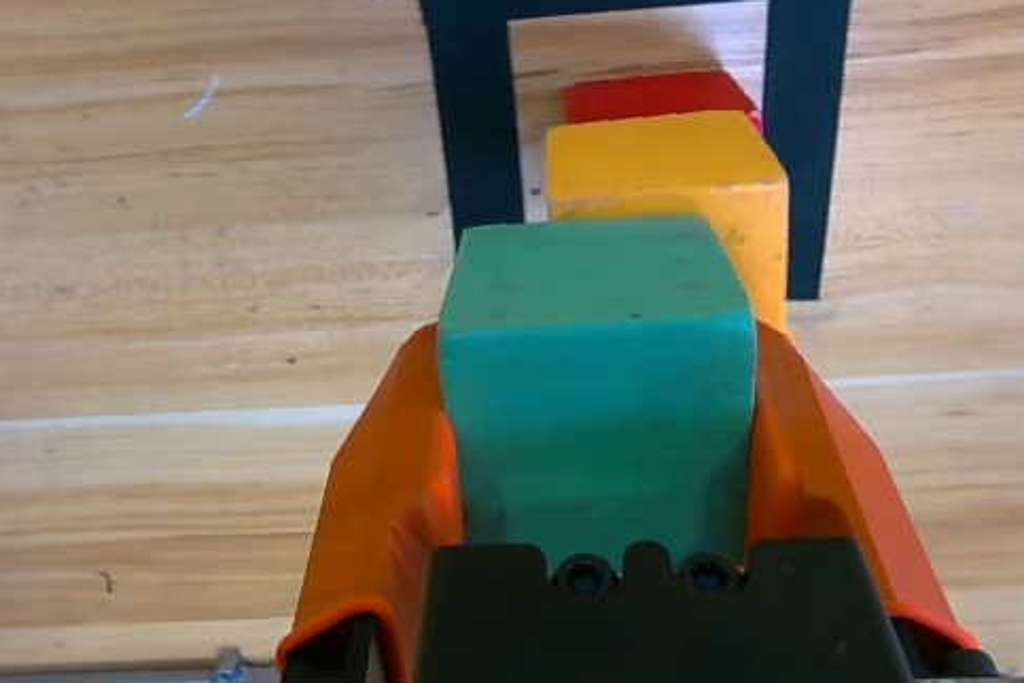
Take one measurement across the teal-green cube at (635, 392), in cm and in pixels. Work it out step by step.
Physical size ≈ 4.1 cm
Opposite edges: (444, 398), (754, 389)
Size in pixels = sqrt((754 - 444)^2 + (398 - 389)^2) = 310 px
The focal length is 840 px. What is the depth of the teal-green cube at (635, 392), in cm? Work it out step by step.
Distance = focal length * physical size / size in pixels = 840 * 4.1 / 310 = 11.1 cm
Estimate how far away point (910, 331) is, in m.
0.24
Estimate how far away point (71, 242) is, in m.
0.23
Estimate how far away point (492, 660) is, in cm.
7.0
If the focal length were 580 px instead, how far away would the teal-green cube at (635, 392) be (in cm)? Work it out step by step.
Distance = focal length * physical size / size in pixels = 580 * 4.1 / 310 = 7.7 cm
